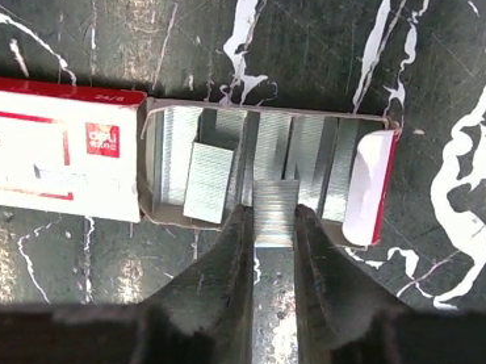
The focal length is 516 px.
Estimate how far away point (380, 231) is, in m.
0.164
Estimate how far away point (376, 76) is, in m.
0.142
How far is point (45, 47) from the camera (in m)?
0.149
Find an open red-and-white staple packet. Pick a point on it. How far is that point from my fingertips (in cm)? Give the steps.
Where the fingertips would meet: pixel (277, 222), depth ≈ 14.9 cm
Open red-and-white staple packet: pixel (22, 150), depth ≈ 15.0 cm
Ahead = object depth − fingertip depth = 15.0 − 14.9 = 0.1 cm
Right of the fingertips ≈ -7.5 cm
Down from the fingertips ≈ -2.1 cm
Straight-line distance = √(ahead² + right² + down²) = √(0.1² + (-7.5)² + (-2.1)²) = 7.8 cm
